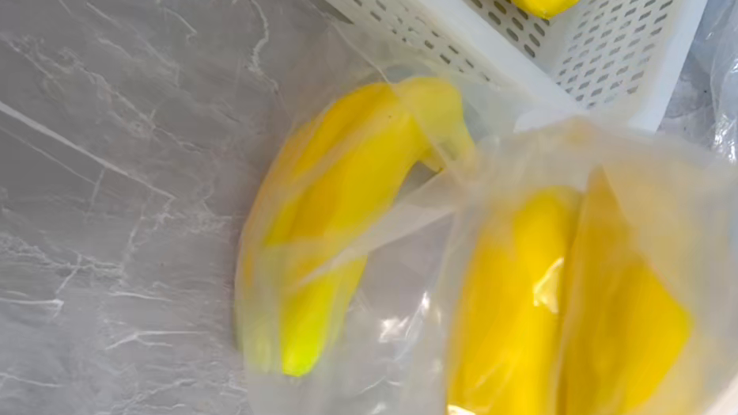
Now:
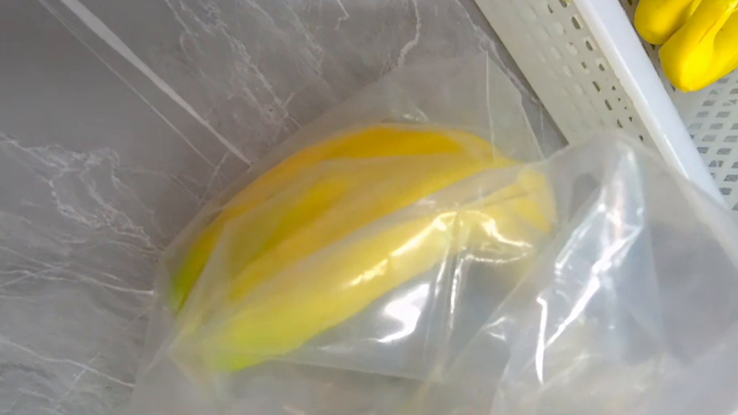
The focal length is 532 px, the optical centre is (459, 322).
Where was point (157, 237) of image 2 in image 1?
[52, 252]
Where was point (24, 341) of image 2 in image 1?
out of view
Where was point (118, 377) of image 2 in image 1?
[37, 379]
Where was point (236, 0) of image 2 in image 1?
[88, 41]
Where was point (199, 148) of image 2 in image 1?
[77, 170]
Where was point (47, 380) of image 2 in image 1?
out of view
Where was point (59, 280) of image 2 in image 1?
out of view
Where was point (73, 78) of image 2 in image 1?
out of view
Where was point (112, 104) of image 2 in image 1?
out of view
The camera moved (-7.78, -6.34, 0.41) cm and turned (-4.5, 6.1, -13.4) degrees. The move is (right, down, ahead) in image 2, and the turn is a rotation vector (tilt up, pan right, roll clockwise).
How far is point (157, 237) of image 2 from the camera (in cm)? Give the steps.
Match in image 1: (52, 252)
Lens distortion: small
Corrected for the turn = (52, 252) rotated by (4.5, -6.1, 13.4) degrees = (-19, 90)
Parallax in x = -19 − 157 = -176 px
Pixels from centre = -19 − 459 = -478 px
Depth = (focal length × move right − pixels from centre × move ahead) / parallax = (532 × (-7.78) − (-478) × 0.41) / (-176) = (-4138.96 − (-195.98)) / (-176) = -3942.98 / (-176) = 22.4 cm
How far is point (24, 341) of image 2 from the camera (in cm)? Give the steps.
Match in image 1: out of view, so can't triangulate
Depth ≈ 20.2 cm
